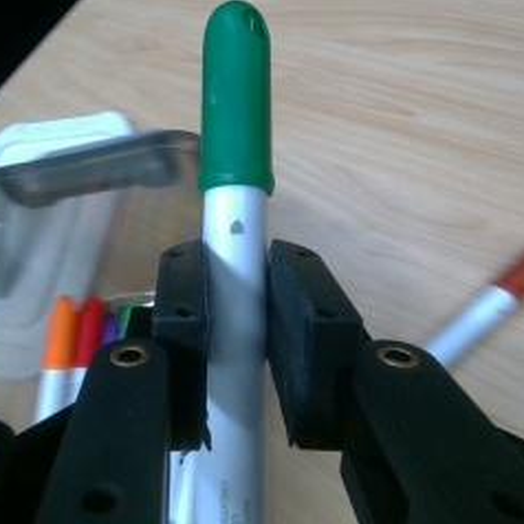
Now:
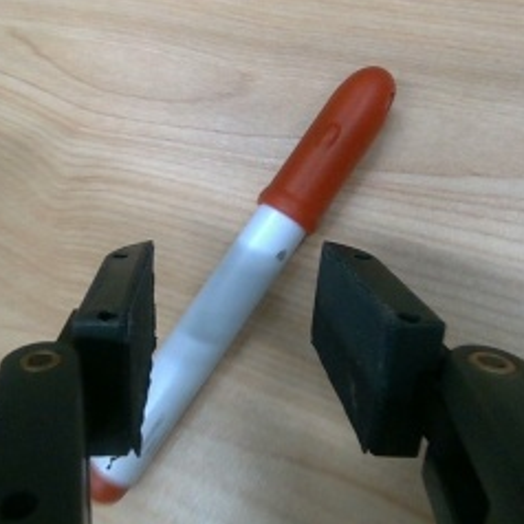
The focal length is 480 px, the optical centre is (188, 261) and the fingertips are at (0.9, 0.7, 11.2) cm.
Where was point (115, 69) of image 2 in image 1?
[404, 199]
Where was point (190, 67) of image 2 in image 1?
[448, 207]
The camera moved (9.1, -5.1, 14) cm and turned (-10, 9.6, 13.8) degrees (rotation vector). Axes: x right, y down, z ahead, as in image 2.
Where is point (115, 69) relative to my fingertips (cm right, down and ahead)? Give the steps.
Match in image 1: (404, 199)
Lens distortion: small
With the camera's turn undone = (404, 199) rotated by (10, -9.6, -13.8) degrees = (291, 77)
Parallax in x = 291 - 115 = 176 px
Pixels from centre = 291 - 188 = 103 px
Depth = (focal length * move right - pixels from centre * move ahead) / parallax = (480 * 9.1 - 103 * 14) / 176 = (4368 - 1442) / 176 = 2926 / 176 = 16.6 cm
Right of the camera = (x - centre x) * depth / focal length = (115 - 188) * 16.6 / 480 = -2.5 cm
Down from the camera = (y - centre y) * depth / focal length = (69 - 261) * 16.6 / 480 = -6.6 cm
From the fingertips = (right, down, depth) - fingertips = (-2.5, -6.6, 16.6) - (0.9, 0.7, 11.2) = (-3.4, -7.3, 5.4) cm
Would closing now pinch that exact spot? no
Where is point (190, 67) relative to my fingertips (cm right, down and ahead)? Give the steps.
Match in image 1: (448, 207)
Lens distortion: small
With the camera's turn undone = (448, 207) rotated by (10, -9.6, -13.8) degrees = (332, 77)
Parallax in x = 332 - 190 = 142 px
Pixels from centre = 332 - 188 = 144 px
Depth = (focal length * move right - pixels from centre * move ahead) / parallax = (480 * 9.1 - 144 * 14) / 142 = (4368 - 2016) / 142 = 2352 / 142 = 16.6 cm
Right of the camera = (x - centre x) * depth / focal length = (190 - 188) * 16.6 / 480 = 0.1 cm
Down from the camera = (y - centre y) * depth / focal length = (67 - 261) * 16.6 / 480 = -6.7 cm
From the fingertips = (right, down, depth) - fingertips = (0.1, -6.7, 16.6) - (0.9, 0.7, 11.2) = (-0.8, -7.4, 5.4) cm
Would closing now pinch that exact spot? no
